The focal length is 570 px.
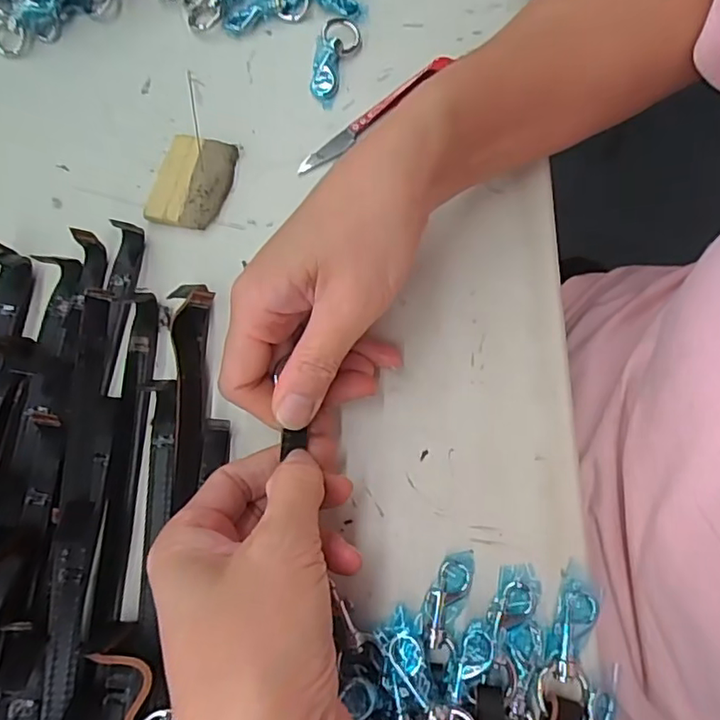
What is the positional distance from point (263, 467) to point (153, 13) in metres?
0.299

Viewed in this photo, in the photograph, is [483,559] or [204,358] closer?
[483,559]

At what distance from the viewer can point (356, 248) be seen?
218 mm

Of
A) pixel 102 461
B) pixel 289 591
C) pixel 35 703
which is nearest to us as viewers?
pixel 289 591

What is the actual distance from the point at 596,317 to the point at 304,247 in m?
0.238

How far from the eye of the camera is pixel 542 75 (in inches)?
9.95

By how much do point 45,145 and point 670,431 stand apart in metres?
0.363

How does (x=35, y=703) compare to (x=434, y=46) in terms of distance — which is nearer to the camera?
(x=35, y=703)

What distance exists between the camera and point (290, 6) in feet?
1.133

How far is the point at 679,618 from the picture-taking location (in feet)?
0.767

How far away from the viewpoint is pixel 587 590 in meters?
0.242

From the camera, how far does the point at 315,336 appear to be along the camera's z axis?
22.7 centimetres

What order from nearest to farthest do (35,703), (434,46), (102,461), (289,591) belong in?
(289,591)
(35,703)
(102,461)
(434,46)

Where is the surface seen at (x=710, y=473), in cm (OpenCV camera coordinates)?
(13.7, 4.5, 22.1)

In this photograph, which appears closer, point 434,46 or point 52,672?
point 52,672

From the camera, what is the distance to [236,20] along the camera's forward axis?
343 millimetres

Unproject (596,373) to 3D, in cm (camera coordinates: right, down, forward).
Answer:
(14.3, 0.8, 34.1)

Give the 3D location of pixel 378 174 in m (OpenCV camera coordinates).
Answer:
(0.007, -0.072, 0.220)

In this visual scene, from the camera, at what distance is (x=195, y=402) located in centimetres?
26.8

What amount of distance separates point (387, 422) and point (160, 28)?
28.4 cm

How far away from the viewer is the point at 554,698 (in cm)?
22.8

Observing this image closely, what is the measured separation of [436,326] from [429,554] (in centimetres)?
10.9

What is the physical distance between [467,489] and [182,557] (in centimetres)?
13.0
